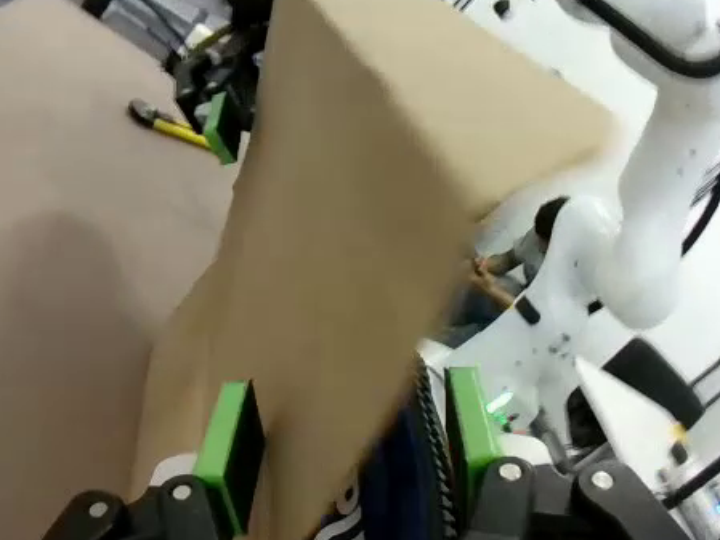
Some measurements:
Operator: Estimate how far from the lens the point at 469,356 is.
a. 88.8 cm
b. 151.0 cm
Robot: a
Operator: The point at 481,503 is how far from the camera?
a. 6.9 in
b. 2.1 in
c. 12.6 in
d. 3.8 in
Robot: d
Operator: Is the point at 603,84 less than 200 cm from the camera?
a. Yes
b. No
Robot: b
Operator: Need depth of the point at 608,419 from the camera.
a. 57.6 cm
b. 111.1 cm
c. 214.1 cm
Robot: b
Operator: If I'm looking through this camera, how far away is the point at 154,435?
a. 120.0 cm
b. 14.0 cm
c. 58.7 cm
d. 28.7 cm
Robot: d
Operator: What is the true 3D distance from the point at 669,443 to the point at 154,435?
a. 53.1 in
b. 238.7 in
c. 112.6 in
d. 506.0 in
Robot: a
